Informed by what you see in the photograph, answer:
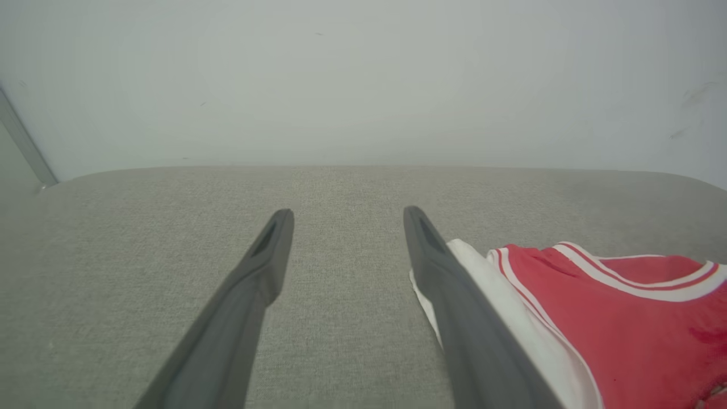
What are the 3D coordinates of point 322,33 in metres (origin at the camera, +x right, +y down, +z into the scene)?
(-0.062, -0.265, 0.448)

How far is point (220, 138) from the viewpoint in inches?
20.84

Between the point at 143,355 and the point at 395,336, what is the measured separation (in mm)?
164

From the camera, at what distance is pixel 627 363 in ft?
0.56

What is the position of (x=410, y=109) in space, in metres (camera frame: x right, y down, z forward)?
(0.092, -0.166, 0.529)

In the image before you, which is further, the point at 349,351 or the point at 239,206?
the point at 239,206

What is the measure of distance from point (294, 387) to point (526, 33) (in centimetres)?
60.2

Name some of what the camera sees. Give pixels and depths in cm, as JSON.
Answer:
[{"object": "garment", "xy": [625, 317], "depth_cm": 19.7}]

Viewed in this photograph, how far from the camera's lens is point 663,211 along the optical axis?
0.35m

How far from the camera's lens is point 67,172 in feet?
1.78

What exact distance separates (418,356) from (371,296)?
0.176ft

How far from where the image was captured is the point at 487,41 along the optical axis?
0.47m

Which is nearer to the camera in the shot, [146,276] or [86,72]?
[146,276]

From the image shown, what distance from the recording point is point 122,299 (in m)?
0.20

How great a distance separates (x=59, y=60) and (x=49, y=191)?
9.79 inches

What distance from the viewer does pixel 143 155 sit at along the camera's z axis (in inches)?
21.09

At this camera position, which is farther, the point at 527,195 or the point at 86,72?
the point at 86,72

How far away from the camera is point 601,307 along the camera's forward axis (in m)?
0.20
